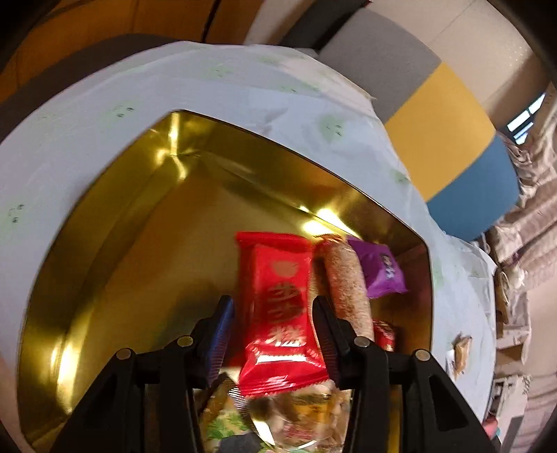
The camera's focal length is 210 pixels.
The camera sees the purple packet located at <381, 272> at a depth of 0.17 metres.
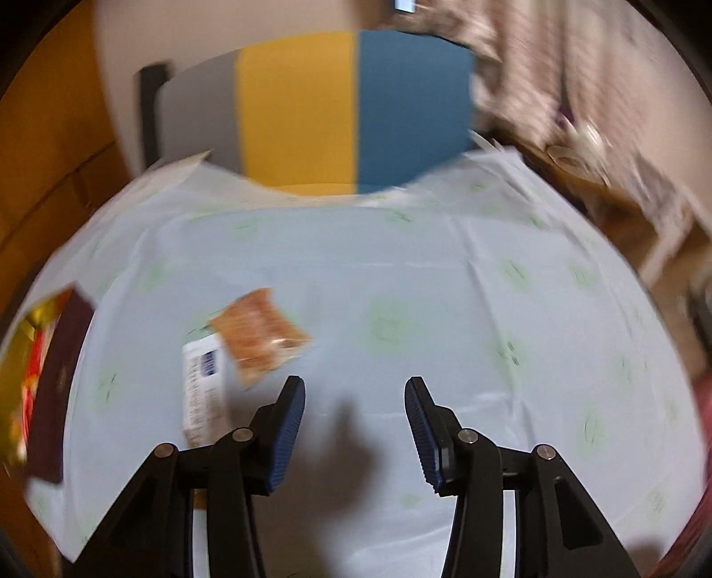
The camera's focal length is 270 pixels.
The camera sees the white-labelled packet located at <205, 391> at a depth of 0.21 metres.
